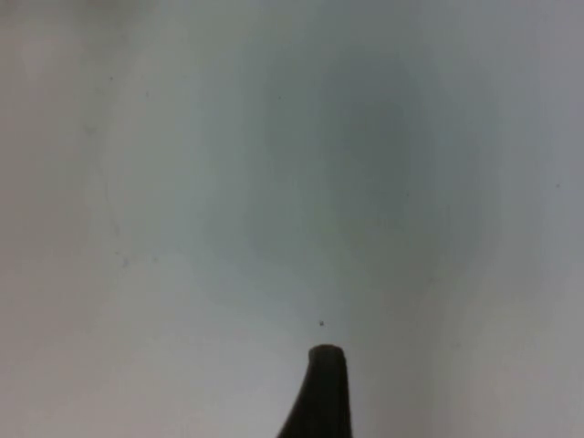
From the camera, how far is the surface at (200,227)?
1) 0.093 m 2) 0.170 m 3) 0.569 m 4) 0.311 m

4)

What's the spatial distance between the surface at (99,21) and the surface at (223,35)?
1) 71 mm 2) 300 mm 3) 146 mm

1)

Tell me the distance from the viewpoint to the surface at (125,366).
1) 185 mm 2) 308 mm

2)

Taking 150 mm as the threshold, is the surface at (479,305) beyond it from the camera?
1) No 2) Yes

2)

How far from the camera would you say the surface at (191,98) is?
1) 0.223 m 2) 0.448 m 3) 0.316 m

3)

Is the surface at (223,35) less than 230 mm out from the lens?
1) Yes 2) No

2)

